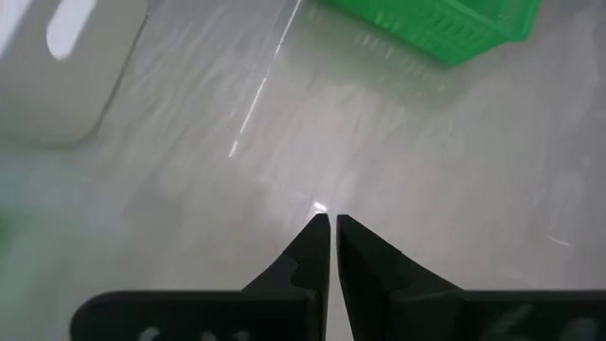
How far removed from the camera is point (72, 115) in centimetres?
16.1

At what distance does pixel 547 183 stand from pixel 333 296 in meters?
0.186

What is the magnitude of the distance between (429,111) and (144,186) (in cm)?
20.5

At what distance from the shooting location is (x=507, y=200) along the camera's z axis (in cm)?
22.4

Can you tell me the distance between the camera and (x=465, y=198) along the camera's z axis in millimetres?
220

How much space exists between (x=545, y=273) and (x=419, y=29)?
194mm

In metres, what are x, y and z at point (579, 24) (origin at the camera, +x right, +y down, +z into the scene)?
(0.243, -0.133, 0.270)

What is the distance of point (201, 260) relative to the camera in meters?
0.186

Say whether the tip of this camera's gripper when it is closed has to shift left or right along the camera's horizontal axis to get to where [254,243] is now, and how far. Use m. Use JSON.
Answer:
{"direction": "left", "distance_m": 0.042}

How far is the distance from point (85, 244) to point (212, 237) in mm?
72

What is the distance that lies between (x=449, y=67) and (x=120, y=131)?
24.3 centimetres

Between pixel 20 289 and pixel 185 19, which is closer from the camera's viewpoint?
pixel 20 289

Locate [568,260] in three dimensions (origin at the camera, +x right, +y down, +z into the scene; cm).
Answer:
(19.2, 6.3, 22.1)

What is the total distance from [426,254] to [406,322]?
0.567 feet

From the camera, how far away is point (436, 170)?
0.724ft

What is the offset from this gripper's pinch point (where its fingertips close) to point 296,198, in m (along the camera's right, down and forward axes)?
(-0.016, -0.003, 0.092)

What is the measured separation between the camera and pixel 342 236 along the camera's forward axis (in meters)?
0.087

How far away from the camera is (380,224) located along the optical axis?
207mm

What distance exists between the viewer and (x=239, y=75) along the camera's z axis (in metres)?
0.214

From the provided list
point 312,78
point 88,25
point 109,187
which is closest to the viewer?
point 88,25

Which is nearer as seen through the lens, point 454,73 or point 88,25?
point 88,25

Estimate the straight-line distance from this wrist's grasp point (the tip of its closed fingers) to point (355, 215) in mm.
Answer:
99

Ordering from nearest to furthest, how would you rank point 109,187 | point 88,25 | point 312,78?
point 88,25 < point 109,187 < point 312,78

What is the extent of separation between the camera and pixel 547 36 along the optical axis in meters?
0.262

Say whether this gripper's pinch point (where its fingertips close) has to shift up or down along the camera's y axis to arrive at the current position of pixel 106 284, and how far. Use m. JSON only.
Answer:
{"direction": "down", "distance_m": 0.045}

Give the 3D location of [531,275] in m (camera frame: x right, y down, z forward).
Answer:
(0.160, 0.072, 0.215)

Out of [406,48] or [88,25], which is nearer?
[88,25]
